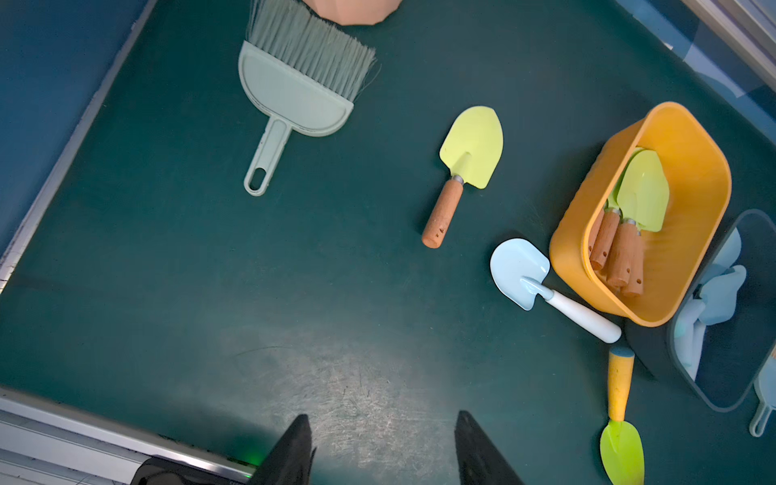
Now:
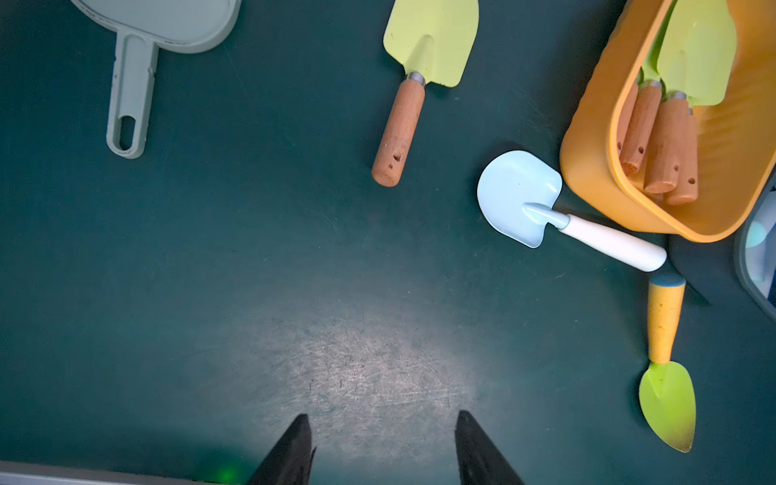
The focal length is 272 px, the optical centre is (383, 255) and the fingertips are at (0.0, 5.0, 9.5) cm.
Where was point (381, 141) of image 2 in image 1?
[430, 217]
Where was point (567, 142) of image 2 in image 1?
[555, 238]
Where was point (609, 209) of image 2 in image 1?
[581, 291]
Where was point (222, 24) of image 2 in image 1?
[338, 123]
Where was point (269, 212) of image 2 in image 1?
[340, 250]
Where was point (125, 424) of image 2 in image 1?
[194, 397]
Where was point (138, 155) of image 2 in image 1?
[260, 195]
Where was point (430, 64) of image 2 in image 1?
[467, 171]
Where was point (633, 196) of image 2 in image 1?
[598, 285]
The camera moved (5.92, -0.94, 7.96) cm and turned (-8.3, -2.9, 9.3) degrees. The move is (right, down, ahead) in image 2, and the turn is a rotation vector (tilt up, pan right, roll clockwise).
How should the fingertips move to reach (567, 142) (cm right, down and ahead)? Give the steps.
Match in image 1: (555, 238)
Lens distortion: small, but non-square pixels can throw off triangulation
Depth ≈ 24.2 cm
Right of the camera ≈ 16.4 cm
Down from the camera ≈ -9.5 cm
From the fingertips = (right, down, depth) − fingertips = (16.4, -9.5, 24.2) − (0.0, 5.0, 9.5) = (16.4, -14.5, 14.7) cm
Between the fingers? no
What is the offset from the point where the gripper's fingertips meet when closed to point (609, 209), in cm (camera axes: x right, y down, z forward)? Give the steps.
Match in image 1: (581, 291)
Lens distortion: small
With the camera's turn undone = (581, 291) rotated by (8.3, 2.9, -9.3) degrees = (603, 217)
Parallax in y = 217 − 209 = 8 px, too small to triangulate
Depth ≈ 24.4 cm
Right of the camera ≈ 20.4 cm
Down from the camera ≈ -4.0 cm
From the fingertips = (right, down, depth) − fingertips = (20.4, -4.0, 24.4) − (0.0, 5.0, 9.5) = (20.4, -9.0, 14.9) cm
Between the fingers? no
